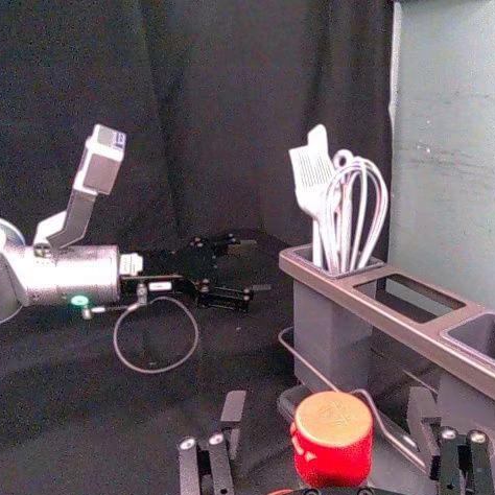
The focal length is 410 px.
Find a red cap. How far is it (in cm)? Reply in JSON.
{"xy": [333, 443], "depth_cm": 14.0}
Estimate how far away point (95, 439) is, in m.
0.365
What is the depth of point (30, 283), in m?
0.368
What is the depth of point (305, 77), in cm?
85.9
